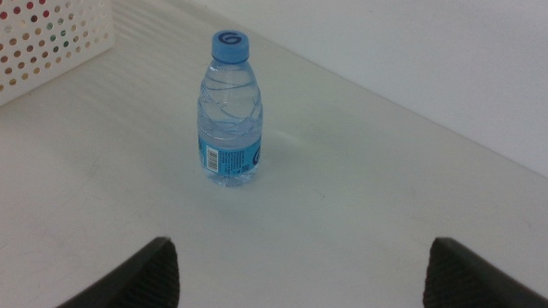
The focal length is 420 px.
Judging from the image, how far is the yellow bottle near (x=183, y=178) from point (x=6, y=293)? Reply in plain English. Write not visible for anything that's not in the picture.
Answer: not visible
How far into the scene is point (x=18, y=16), counting from the camera? Reply in plain English.
Answer: Seen from the camera, point (x=18, y=16) lies at a depth of 47.3 cm.
Need depth of point (x=190, y=109) from the camera. Reply in plain English.
Answer: Measured from the camera, point (x=190, y=109) is 54.2 cm away.
Depth reading at the bottle? Reply in plain English. Write not visible for anything that's not in the picture.
Answer: From where the picture was taken, the bottle is about 38.2 cm away.
